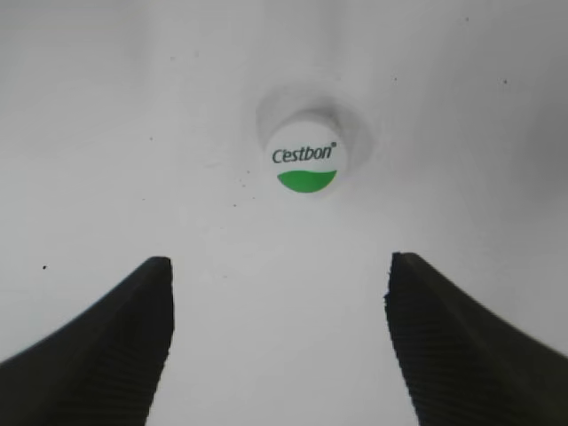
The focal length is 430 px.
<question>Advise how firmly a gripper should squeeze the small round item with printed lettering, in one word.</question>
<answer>Gently</answer>
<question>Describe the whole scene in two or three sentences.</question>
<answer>A round white bottle cap with the word "C'estbon" and a green patch sits on a pale, speckled surface. Two dark gripper fingers reach in from the lower left and lower right corners. Soft shadows fall across parts of the surface.</answer>
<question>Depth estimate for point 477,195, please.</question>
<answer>Point 477,195 sits about 14.5 cm away.</answer>
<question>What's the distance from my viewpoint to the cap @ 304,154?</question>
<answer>I'd estimate 13.7 cm.</answer>
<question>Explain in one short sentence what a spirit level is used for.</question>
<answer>A spirit level is used to check whether a surface is perfectly horizontal or vertical.</answer>
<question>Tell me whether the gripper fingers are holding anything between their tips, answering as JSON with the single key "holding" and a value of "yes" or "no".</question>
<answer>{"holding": "no"}</answer>
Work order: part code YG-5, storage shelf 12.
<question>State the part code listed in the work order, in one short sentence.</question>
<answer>The part code is YG-5.</answer>
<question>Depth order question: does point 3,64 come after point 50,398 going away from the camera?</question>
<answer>Yep.</answer>
